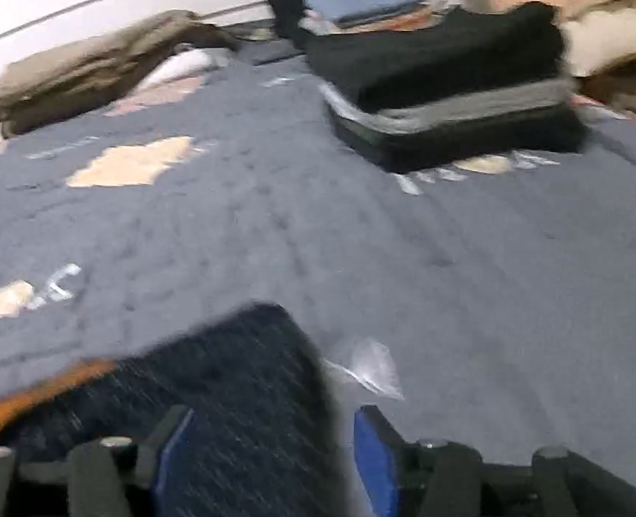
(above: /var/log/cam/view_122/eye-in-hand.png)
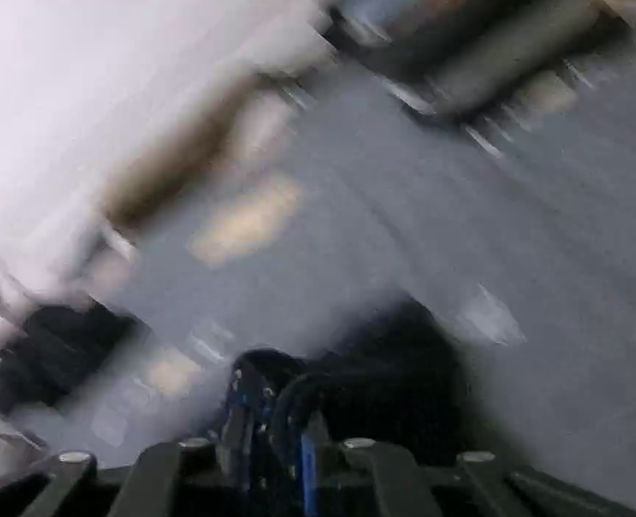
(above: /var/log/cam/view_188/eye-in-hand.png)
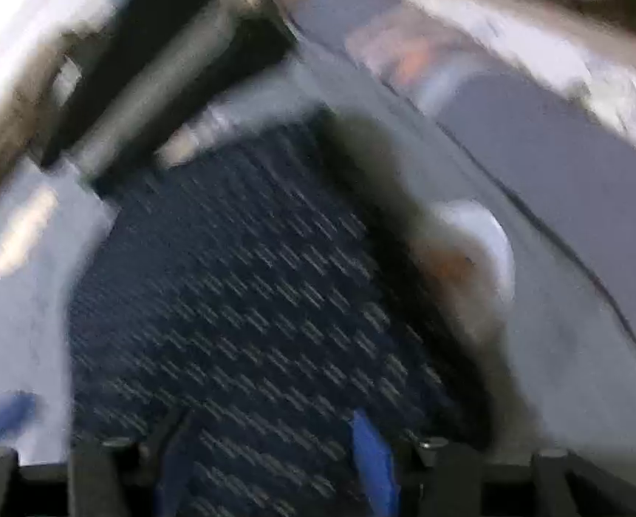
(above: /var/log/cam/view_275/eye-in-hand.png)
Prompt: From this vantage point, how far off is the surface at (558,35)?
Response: 304 mm

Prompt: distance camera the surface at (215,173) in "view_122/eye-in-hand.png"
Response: 729 mm

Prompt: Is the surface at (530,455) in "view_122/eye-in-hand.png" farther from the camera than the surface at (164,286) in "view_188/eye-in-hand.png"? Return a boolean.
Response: False

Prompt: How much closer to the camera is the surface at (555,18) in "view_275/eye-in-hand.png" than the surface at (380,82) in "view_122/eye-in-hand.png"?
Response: 243 mm

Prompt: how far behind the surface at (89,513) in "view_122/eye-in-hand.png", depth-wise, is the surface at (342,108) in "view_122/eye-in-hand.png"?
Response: 664 mm

